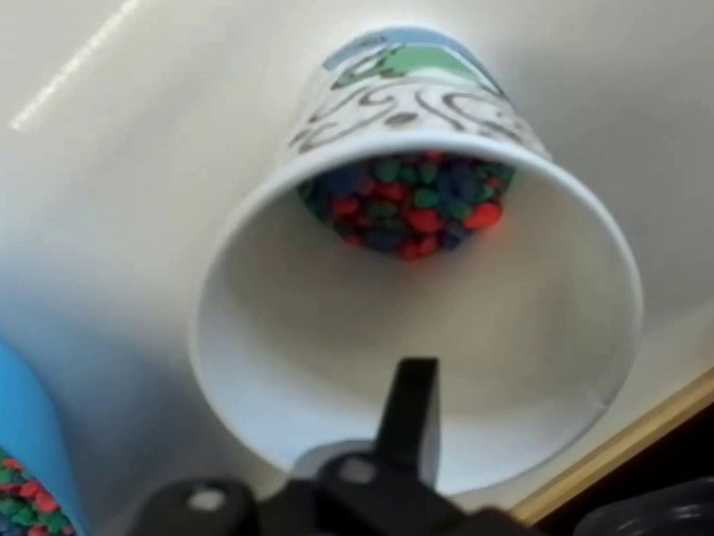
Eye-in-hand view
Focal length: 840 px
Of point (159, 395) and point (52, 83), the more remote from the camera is point (159, 395).
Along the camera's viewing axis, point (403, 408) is 136mm out.
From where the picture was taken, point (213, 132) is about 266mm away.
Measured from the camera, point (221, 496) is 111mm away.
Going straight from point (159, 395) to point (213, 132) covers 108mm.
